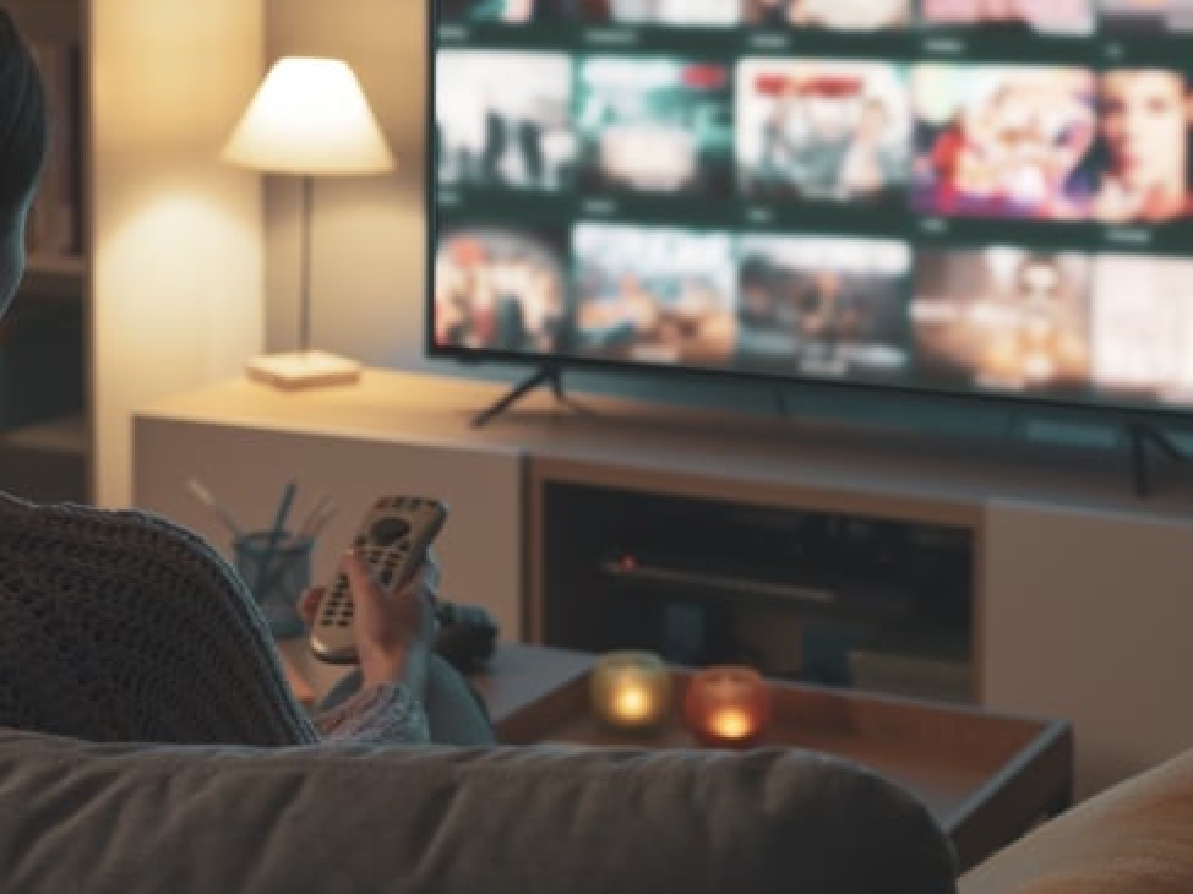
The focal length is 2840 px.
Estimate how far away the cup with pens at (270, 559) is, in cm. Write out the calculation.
Endpoints: (196, 478), (292, 640)
Real size ≈ 21.2 cm
Apparent size = √((292 − 196)² + (640 − 478)²) = 188 px
Distance = focal length × real size / apparent size = 2840 × 21.2 / 188 = 320.3 cm
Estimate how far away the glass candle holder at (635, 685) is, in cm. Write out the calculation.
Endpoints: (590, 689), (672, 689)
Real size ≈ 8.7 cm
Apparent size = 672 − 590 = 82 px
Distance = focal length × real size / apparent size = 2840 × 8.7 / 82 = 301.3 cm
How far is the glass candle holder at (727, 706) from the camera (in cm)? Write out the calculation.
Endpoints: (684, 704), (771, 704)
Real size ≈ 9.1 cm
Apparent size = 771 − 684 = 87 px
Distance = focal length × real size / apparent size = 2840 × 9.1 / 87 = 297.1 cm
